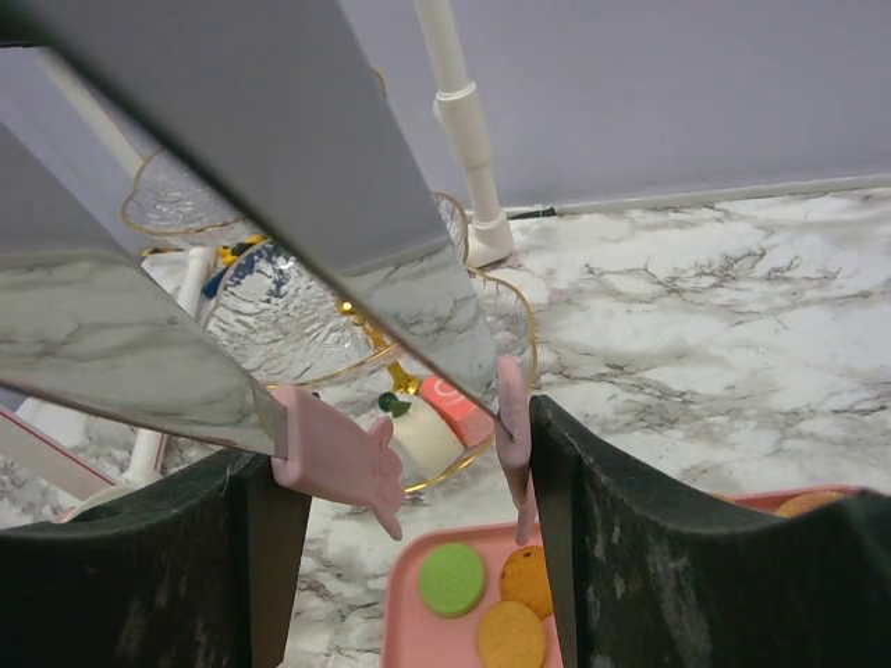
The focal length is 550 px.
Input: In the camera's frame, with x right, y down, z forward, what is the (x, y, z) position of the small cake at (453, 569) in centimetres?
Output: [0.2, 14.9, 35.0]
